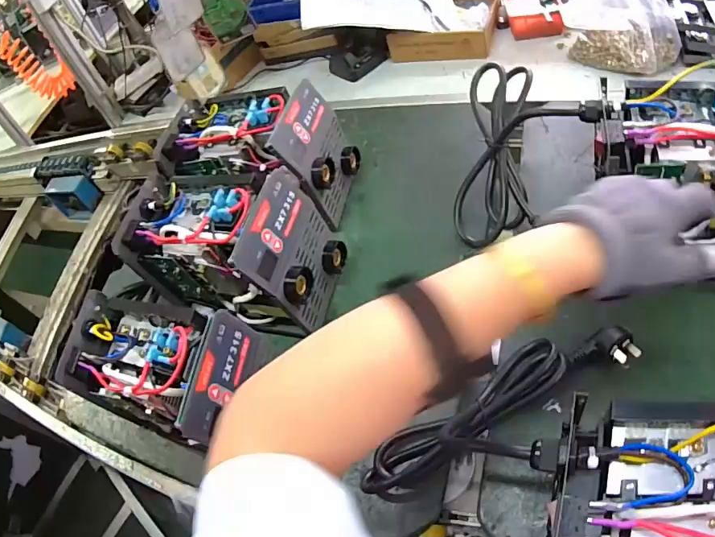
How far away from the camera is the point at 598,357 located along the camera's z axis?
0.429 m

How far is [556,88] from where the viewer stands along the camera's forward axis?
0.648 meters

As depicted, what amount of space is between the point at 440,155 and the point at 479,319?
1.468 feet

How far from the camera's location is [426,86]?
2.463ft

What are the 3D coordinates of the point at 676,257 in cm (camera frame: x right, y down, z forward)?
(18.3, -0.3, 24.3)

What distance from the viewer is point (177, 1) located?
2.204 feet

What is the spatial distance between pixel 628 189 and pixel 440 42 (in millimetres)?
596

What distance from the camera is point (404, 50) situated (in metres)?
0.793

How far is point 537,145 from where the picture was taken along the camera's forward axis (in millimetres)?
608

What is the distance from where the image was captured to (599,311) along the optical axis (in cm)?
45.0

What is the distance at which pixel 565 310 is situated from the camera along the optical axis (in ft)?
1.613

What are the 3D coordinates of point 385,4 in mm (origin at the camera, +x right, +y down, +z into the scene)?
(37, -477, 808)

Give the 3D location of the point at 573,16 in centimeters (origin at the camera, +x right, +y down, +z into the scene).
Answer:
(29.5, -35.3, 58.0)

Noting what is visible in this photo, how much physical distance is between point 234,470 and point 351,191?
495 millimetres

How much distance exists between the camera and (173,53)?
0.755 m

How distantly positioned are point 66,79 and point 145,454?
0.931 meters
